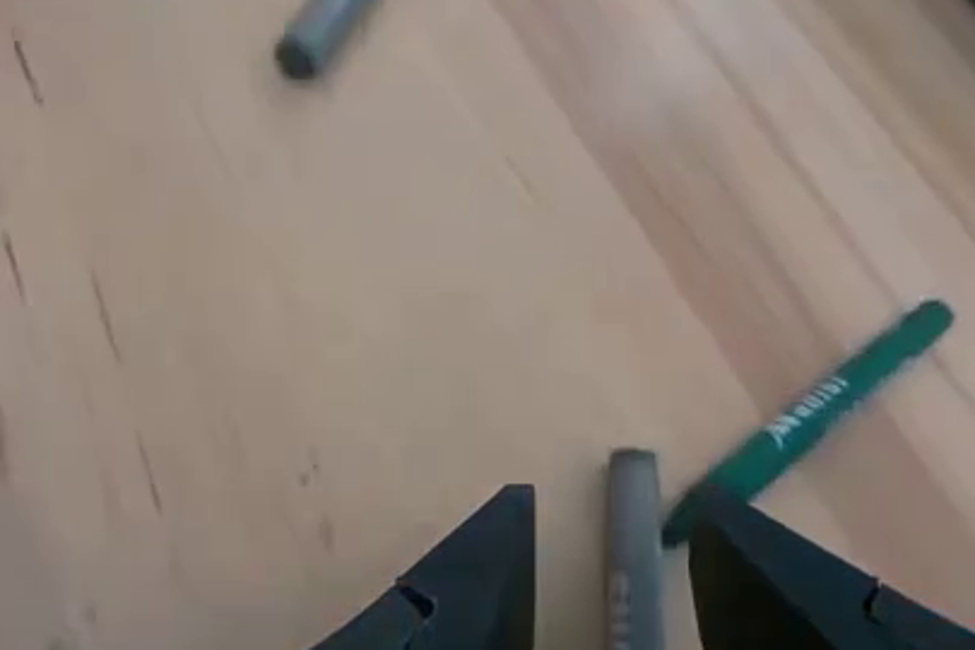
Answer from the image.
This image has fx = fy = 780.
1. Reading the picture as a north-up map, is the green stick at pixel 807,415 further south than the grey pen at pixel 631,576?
no
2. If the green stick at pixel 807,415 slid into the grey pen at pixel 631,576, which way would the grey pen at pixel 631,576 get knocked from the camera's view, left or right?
left
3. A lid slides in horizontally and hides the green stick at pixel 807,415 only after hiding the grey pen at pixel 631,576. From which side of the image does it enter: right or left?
left
